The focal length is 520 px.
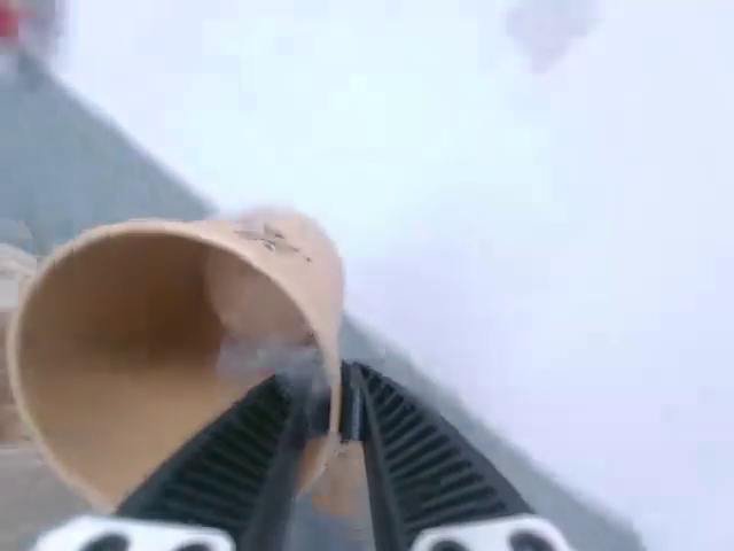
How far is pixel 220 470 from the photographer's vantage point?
89mm

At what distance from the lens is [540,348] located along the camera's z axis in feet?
1.877

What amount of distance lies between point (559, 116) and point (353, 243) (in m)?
0.252

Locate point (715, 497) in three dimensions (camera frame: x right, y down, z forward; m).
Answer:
(0.380, 0.249, 0.581)

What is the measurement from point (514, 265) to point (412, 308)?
0.132 m

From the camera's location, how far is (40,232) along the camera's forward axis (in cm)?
45.2

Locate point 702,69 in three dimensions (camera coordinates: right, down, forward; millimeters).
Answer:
(248, -157, 394)

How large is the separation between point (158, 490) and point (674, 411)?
0.601 m

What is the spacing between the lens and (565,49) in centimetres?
41.3

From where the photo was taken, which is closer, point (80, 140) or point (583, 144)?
point (583, 144)

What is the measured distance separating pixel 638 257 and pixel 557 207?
0.292ft

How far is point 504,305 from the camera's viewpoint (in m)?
0.561

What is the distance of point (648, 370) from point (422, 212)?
28.8 centimetres

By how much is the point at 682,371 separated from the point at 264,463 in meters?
0.554

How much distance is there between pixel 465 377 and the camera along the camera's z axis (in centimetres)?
62.5

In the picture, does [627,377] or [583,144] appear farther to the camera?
[627,377]

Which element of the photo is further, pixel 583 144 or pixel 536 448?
pixel 536 448

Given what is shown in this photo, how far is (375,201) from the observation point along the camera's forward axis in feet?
1.794

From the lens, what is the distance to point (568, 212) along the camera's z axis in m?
0.482

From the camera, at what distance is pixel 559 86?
425 millimetres

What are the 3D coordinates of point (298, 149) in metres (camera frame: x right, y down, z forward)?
(-0.083, -0.133, 0.544)
